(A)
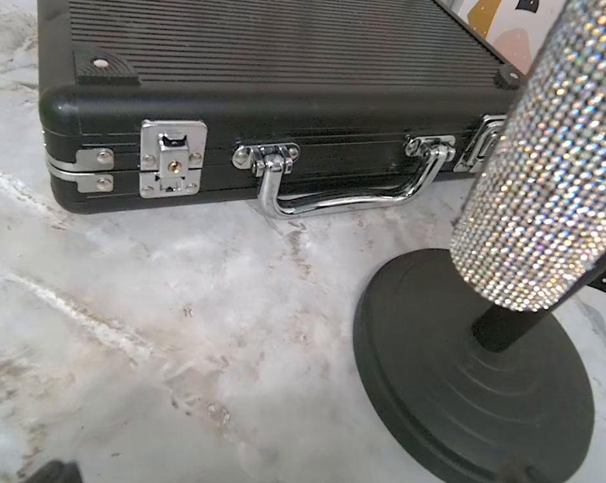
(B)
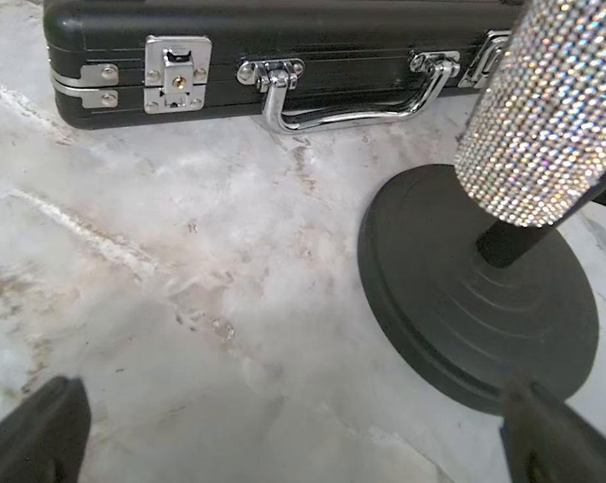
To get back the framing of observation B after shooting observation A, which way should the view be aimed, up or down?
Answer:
down
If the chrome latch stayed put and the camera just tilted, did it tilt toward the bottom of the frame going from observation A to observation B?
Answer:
yes
